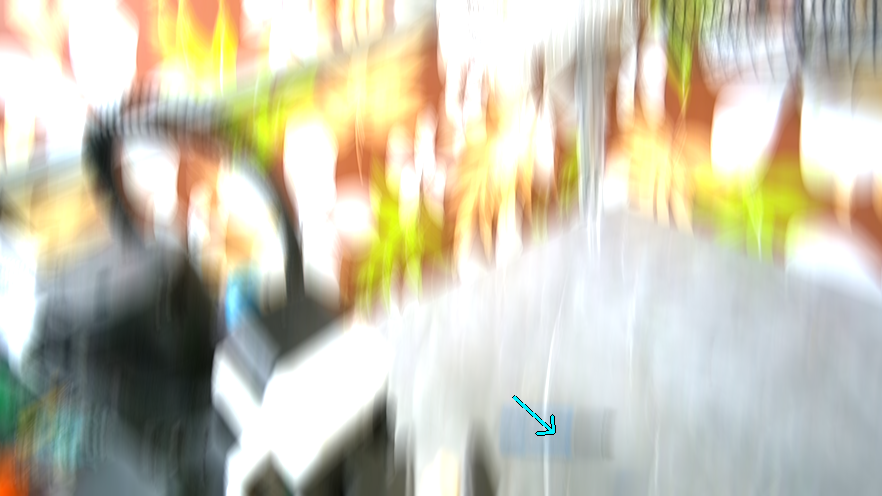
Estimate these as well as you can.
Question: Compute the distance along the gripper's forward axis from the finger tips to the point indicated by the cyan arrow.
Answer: 20.4 centimetres

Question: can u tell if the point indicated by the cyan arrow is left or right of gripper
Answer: right

